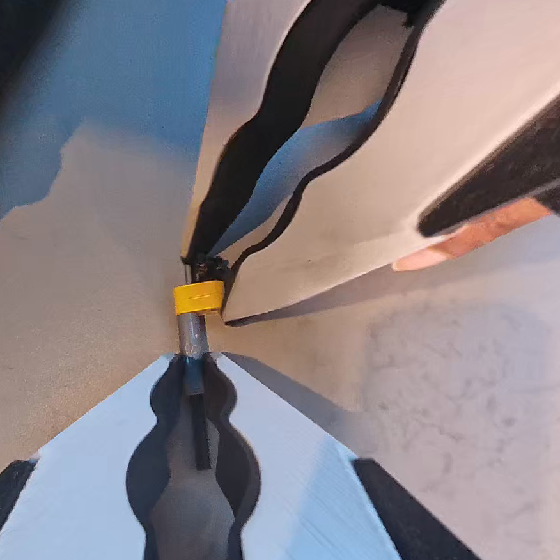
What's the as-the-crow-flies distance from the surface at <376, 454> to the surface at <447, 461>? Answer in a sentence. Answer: It comes to 0.8 inches.
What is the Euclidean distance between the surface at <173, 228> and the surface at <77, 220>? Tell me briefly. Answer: 1.2 inches or so.
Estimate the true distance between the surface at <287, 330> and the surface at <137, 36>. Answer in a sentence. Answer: The distance is about 4.1 inches.
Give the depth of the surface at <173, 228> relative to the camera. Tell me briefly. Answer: About 6.5 inches from the camera.
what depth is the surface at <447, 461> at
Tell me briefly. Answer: Somewhere near 5.8 inches.
